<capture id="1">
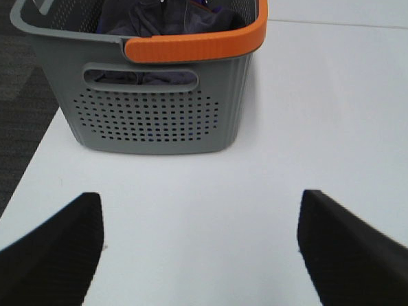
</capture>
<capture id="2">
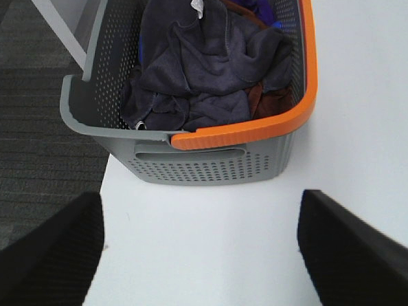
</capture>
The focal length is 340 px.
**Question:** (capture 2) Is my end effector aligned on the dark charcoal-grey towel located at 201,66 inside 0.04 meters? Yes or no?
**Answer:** yes

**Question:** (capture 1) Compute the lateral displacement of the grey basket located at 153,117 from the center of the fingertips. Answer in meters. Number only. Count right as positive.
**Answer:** -0.051

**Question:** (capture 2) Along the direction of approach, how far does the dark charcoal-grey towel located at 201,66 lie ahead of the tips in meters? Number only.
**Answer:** 0.406

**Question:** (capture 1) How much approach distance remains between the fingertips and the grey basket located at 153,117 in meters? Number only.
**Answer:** 0.278

